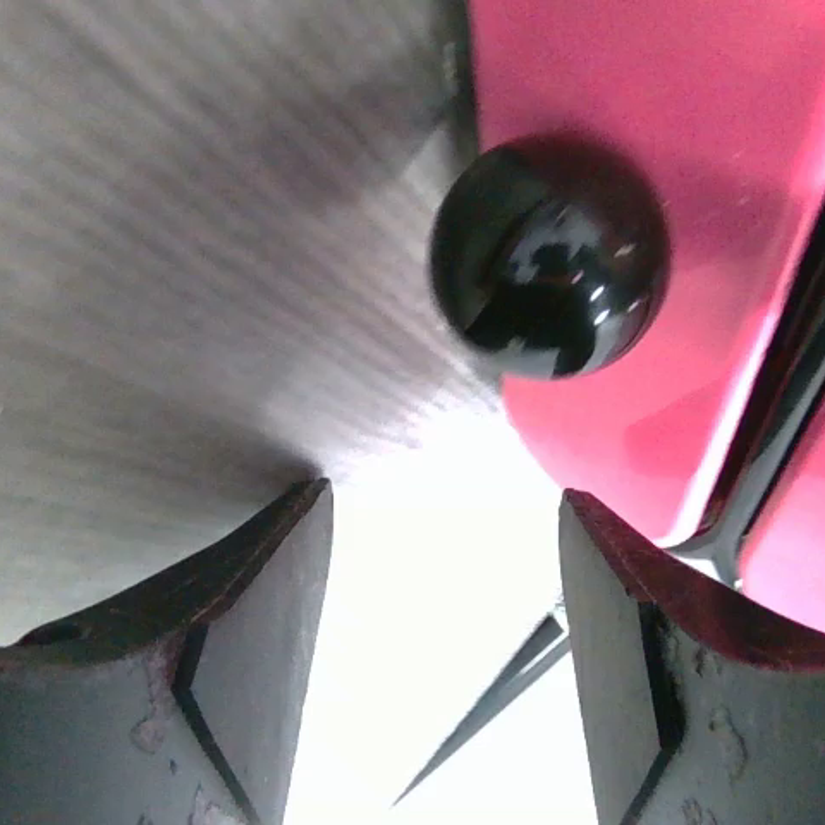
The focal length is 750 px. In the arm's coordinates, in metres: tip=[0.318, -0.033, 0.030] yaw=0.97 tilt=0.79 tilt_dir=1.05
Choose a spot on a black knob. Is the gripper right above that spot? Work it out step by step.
Black knob: at (549, 239)
Where the gripper would land: (370, 442)
Offset right in the picture ≈ 0.005 m
Offset up in the picture ≈ 0.067 m
Picture right, in the arm's axes = (cos(yaw), sin(yaw)) = (cos(0.97), sin(0.97)) = (0.565, 0.825)
Picture up, in the arm's axes = (-sin(yaw), cos(yaw)) = (-0.825, 0.565)
Move = offset right × picture right + offset up × picture up = 0.005 × (0.565, 0.825) + 0.067 × (-0.825, 0.565) = (-0.052, 0.042) m
Target = tip + move = (0.318, -0.033) + (-0.052, 0.042) = (0.266, 0.009) m
Distance to move = √((-0.052)² + 0.042²) = 0.067 m
Lined up (within 0.02 m)? 0.067 ≥ 0.02, so no
